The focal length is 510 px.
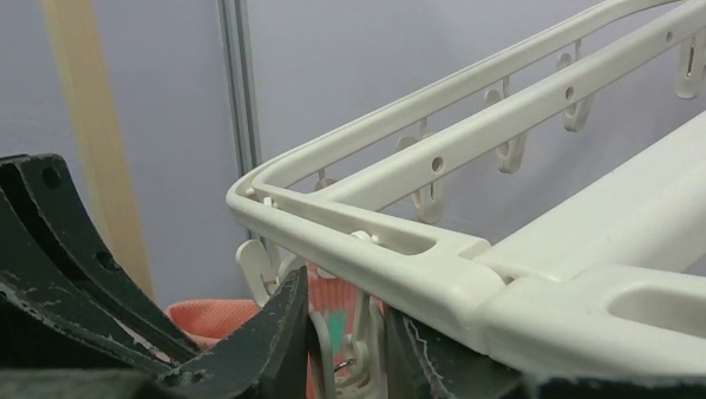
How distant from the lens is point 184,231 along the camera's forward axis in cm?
80.1

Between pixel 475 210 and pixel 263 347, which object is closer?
pixel 263 347

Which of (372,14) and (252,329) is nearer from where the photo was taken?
(252,329)

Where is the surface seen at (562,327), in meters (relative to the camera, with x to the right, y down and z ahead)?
(0.029, 0.018, 0.070)

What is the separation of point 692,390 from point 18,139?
72.4 centimetres

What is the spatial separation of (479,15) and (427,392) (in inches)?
19.68

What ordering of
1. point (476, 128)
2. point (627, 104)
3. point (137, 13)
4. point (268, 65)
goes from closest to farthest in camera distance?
point (476, 128) → point (627, 104) → point (137, 13) → point (268, 65)

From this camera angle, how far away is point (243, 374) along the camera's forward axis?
0.243 feet

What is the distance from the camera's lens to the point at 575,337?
0.224 feet

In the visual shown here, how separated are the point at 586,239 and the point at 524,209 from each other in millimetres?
472

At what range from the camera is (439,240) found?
10.7 centimetres

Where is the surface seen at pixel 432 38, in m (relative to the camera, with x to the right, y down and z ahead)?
(0.085, -0.171, 0.550)

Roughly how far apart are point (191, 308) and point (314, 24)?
1.678 feet

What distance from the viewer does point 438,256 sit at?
0.100 meters

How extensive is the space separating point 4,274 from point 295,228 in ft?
0.258

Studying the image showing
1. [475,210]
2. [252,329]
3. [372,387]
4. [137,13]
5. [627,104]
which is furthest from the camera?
[137,13]

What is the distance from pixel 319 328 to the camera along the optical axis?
12.7 centimetres

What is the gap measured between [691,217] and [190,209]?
0.770 metres

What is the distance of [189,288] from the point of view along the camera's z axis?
829mm

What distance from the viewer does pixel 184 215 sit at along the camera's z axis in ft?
2.608

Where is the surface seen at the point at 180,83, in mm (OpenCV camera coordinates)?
(-249, -166, 741)

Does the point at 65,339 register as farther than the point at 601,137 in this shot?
No

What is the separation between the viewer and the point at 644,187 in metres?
0.104
